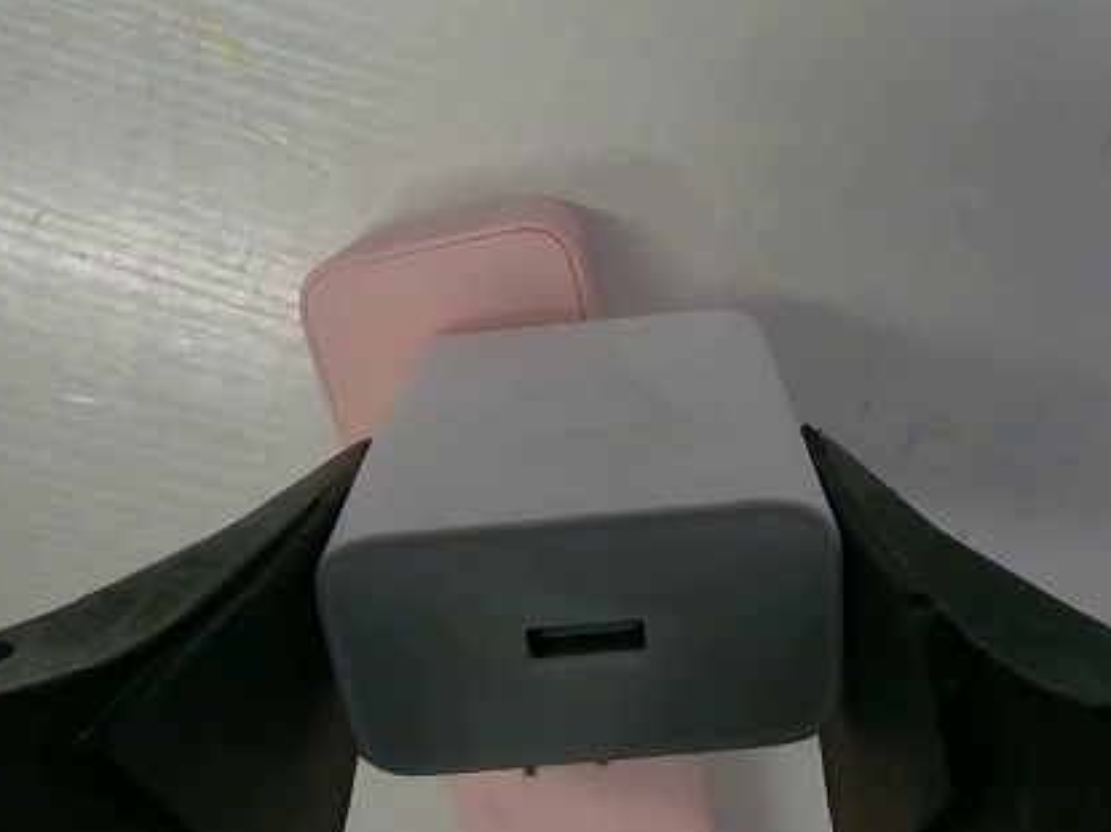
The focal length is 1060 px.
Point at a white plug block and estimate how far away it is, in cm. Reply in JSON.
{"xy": [584, 539], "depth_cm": 10.4}
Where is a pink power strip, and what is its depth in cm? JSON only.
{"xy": [453, 292], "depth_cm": 15.9}
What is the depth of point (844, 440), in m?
0.194
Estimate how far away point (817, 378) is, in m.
0.190
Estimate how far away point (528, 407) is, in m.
0.131
